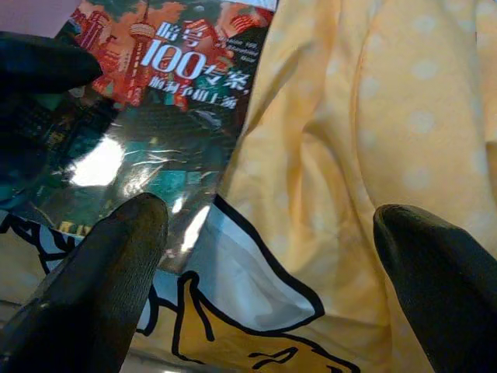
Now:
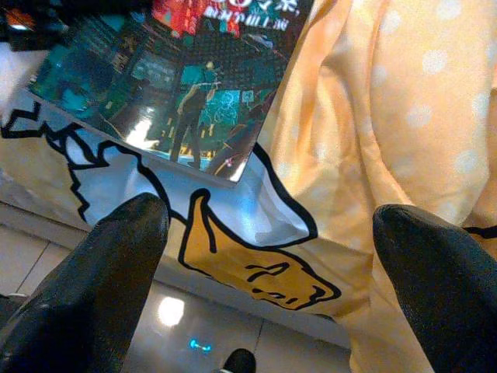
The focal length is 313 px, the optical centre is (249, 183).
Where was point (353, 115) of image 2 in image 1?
[344, 180]
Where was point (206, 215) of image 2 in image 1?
[197, 300]
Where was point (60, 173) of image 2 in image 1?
[31, 266]
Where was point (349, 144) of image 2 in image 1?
[344, 210]
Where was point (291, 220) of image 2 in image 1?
[293, 299]
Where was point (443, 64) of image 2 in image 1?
[430, 123]
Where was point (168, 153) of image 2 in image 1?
hidden
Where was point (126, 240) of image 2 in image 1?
on the gripper
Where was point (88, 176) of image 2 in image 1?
hidden
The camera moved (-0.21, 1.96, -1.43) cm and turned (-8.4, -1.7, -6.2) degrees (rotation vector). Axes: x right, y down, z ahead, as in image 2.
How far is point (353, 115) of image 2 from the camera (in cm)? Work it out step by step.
Match in image 1: (344, 180)
Lens distortion: small
Without the rotation = (344, 180) rotated by (8.4, 1.7, 6.2) degrees = (358, 145)
Disparity in y = 145 - 115 = 30 px
Pixels from centre = 145 - 183 = -38 px
Depth = (focal length × move down - pixels from centre × move ahead) / disparity = (313 × 1.96 - (-38) × (-1.43)) / 30 = (613.48 - 54.34) / 30 = 559.14 / 30 = 18.6 cm
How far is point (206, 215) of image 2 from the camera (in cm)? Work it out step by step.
Match in image 1: (197, 300)
Lens distortion: small
Without the rotation = (197, 300) rotated by (8.4, 1.7, 6.2) degrees = (199, 244)
Disparity in y = 244 - 215 = 29 px
Pixels from centre = 244 - 183 = 61 px
Depth = (focal length × move down - pixels from centre × move ahead) / disparity = (313 × 1.96 - 61 × (-1.43)) / 29 = (613.48 - (-87.23)) / 29 = 700.71 / 29 = 24.2 cm
